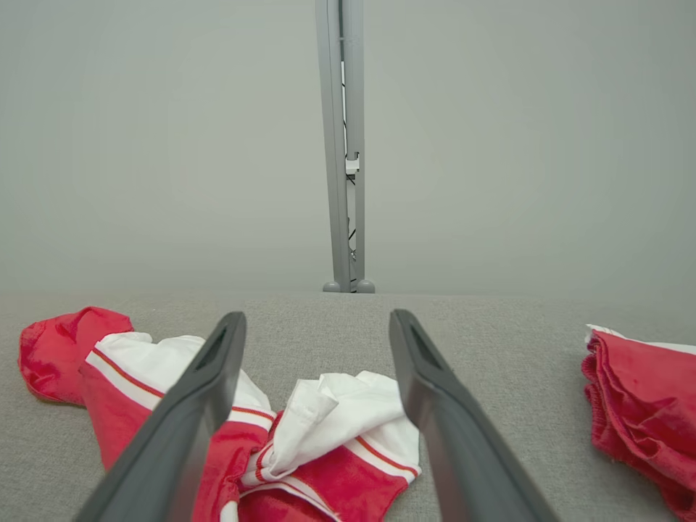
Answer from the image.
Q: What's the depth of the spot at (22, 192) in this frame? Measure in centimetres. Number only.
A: 75.6
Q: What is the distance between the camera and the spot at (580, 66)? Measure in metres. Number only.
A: 0.593
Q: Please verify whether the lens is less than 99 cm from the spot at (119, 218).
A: yep
